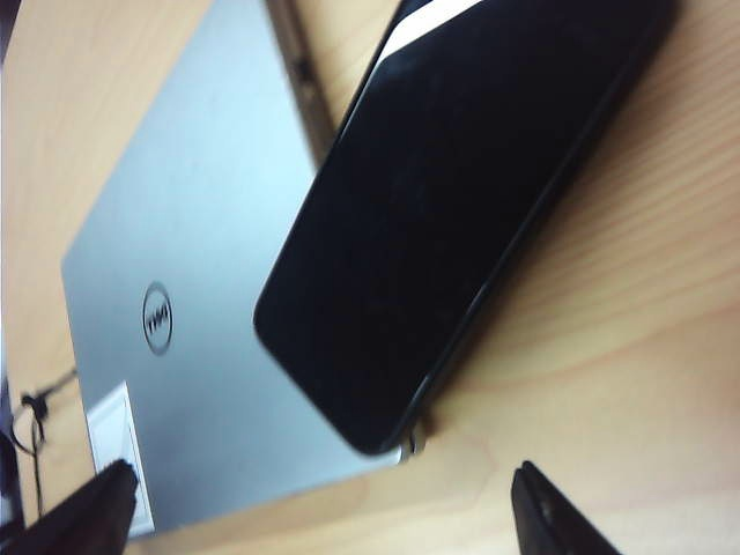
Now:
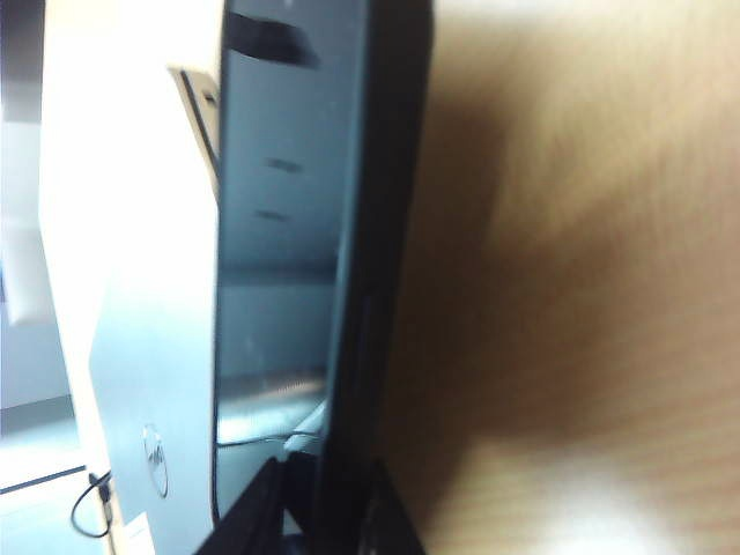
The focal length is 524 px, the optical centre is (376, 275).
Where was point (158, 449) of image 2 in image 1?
[163, 308]
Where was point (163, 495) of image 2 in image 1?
[161, 351]
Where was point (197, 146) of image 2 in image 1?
[272, 29]
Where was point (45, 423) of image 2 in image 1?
out of view
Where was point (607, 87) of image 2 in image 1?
out of view
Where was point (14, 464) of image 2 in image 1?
out of view
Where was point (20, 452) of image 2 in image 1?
out of view
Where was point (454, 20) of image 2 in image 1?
out of view
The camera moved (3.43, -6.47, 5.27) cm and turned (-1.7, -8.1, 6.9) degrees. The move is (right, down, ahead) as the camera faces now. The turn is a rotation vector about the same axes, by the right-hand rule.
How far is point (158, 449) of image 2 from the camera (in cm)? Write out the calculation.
Same point in image 1: (163, 308)
Lens distortion: small
With the camera's turn undone = (163, 308) rotated by (1.7, 8.1, -6.9) degrees = (250, 311)
Shift in y = 311 - 449 = -138 px
Pixels from centre = 311 - 275 = 36 px
Depth = (focal length * move down - pixels from centre * move ahead) / shift = (524 * (-6.47) - 36 * 5.27) / (-138) = (-3390.28 - 189.72) / (-138) = -3580 / (-138) = 25.9 cm
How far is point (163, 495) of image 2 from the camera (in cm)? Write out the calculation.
Same point in image 1: (161, 351)
Lens distortion: small
With the camera's turn undone = (161, 351) rotated by (1.7, 8.1, -6.9) degrees = (253, 352)
Shift in y = 352 - 495 = -143 px
Pixels from centre = 352 - 275 = 77 px
Depth = (focal length * move down - pixels from centre * move ahead) / shift = (524 * (-6.47) - 77 * 5.27) / (-143) = (-3390.28 - 405.79) / (-143) = -3796.07 / (-143) = 26.5 cm
